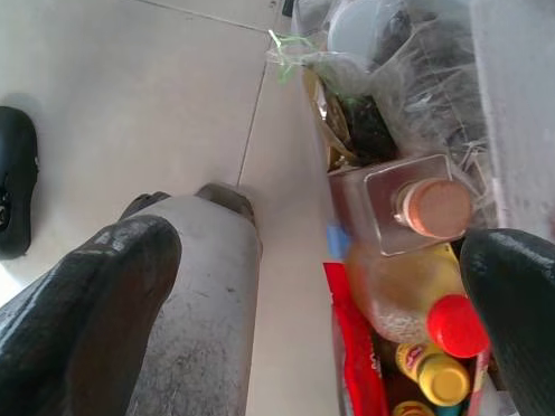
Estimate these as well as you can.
Would you say pixel (x=93, y=273) lies more than 3 centimeters from where the camera is? Yes or no? yes
Would you say pixel (x=209, y=141) lies more than 38 centimeters from where the camera is? Yes or no? yes
Would you say pixel (x=40, y=0) lies more than 93 centimeters from where the camera is? Yes or no? no
Would you say pixel (x=520, y=361) lies more than 10 centimeters from where the camera is? Yes or no? no
Would you say pixel (x=153, y=153) lies more than 30 centimeters from where the camera is? Yes or no? yes
Would you say pixel (x=133, y=253) lies more than 10 centimeters from where the camera is? Yes or no? no
